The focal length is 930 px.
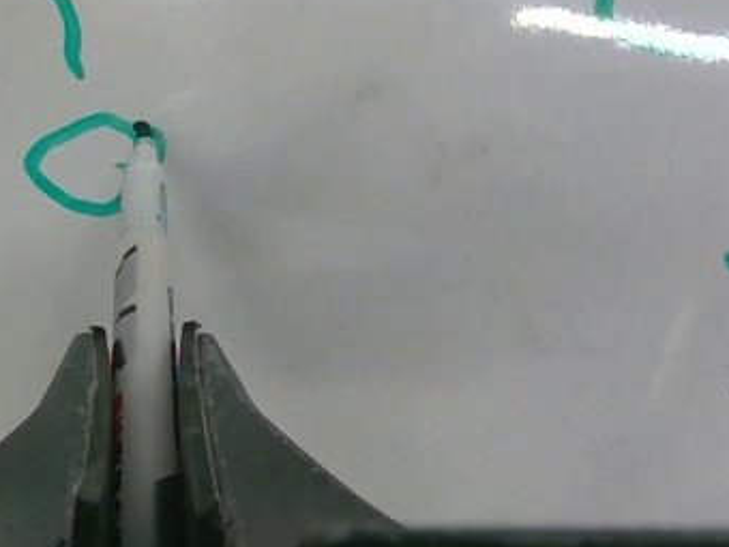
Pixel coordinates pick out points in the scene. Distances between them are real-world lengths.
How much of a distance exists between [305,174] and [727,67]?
76 mm

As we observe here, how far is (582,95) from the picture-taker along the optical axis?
17.8 centimetres

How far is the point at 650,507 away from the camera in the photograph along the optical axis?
0.762 feet

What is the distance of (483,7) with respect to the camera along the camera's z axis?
169mm

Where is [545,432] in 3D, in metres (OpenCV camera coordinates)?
(0.039, 0.035, 0.222)

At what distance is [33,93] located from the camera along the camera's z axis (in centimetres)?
17.8

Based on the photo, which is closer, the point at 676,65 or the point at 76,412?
the point at 76,412

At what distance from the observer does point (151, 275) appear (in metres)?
0.146

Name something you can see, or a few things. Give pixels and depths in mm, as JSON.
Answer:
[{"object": "white marker", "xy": [140, 245], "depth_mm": 151}]

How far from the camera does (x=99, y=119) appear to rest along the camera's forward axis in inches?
7.11

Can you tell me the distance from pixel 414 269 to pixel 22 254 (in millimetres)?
86

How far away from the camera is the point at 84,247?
0.197 meters

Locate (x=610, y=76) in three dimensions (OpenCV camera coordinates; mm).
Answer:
(42, -35, 176)

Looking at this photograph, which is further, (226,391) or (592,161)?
(592,161)

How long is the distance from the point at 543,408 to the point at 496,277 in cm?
3.6

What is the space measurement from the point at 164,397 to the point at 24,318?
117 millimetres

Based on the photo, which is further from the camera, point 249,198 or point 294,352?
point 294,352

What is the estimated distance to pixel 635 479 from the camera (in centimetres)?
22.8
